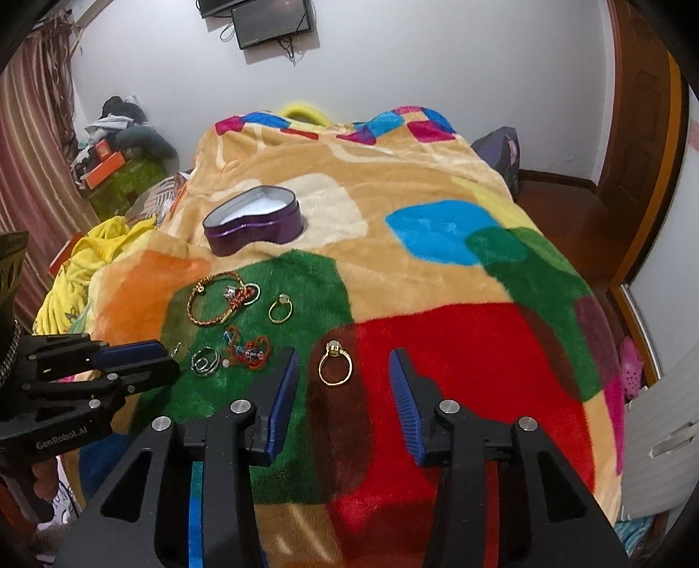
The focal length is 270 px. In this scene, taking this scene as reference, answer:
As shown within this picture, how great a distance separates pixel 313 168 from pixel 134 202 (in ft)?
4.233

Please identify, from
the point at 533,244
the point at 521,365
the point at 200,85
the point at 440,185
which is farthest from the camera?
the point at 200,85

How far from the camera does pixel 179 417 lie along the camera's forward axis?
12.7 cm

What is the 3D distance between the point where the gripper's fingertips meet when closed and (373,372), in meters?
0.019

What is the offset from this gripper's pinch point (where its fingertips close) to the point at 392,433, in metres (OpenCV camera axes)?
(0.023, 0.031, -0.017)

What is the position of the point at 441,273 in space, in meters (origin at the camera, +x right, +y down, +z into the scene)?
(0.068, -0.011, 0.175)

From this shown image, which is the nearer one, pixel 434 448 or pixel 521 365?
pixel 434 448

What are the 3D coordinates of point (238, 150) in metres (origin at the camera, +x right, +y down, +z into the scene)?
(-0.262, -0.354, 0.592)

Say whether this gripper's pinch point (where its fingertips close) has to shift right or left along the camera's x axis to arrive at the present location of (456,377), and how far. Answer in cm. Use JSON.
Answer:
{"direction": "right", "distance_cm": 5.7}

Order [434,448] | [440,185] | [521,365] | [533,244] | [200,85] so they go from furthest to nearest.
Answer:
[200,85] → [440,185] → [533,244] → [521,365] → [434,448]

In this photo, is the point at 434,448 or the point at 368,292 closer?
the point at 434,448

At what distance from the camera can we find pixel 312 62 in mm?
1047

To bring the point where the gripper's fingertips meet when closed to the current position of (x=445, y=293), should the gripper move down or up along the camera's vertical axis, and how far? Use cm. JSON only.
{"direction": "up", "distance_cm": 3.4}

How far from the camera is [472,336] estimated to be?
135mm

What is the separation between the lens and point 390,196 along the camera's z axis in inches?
10.76

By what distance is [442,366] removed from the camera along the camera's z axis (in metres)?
0.129

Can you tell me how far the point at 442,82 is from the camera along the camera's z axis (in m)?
1.055

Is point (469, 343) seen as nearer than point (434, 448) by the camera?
No

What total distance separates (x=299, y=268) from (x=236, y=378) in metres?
0.094

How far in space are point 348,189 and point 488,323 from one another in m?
0.226

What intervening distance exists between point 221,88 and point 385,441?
5.797 ft

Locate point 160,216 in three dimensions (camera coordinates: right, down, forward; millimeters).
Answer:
(-531, -214, 651)

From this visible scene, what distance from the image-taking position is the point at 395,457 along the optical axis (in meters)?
0.105

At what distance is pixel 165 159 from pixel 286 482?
2074 mm

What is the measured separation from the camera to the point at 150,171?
4.464 ft

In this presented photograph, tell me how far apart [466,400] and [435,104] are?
5.128 feet

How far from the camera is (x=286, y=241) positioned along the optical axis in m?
0.250
